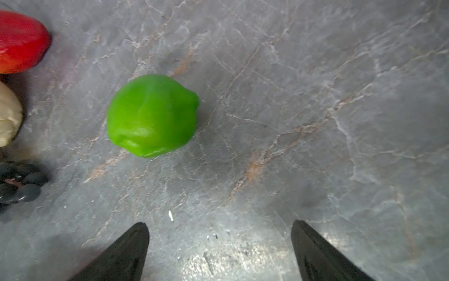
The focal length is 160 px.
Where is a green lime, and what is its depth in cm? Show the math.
Position in the image: (152, 110)
Edge pixels: (114, 96), (191, 136)
Size in the image = sqrt((191 - 114)**2 + (136 - 96)**2) = 87 px
Actual size ~ 5.5 cm
Distance from the camera = focal length * actual size / size in the image = 160 * 5.5 / 87 = 10.1 cm
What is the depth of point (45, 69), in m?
0.191
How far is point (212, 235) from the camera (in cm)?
13.0
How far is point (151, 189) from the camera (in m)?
0.147
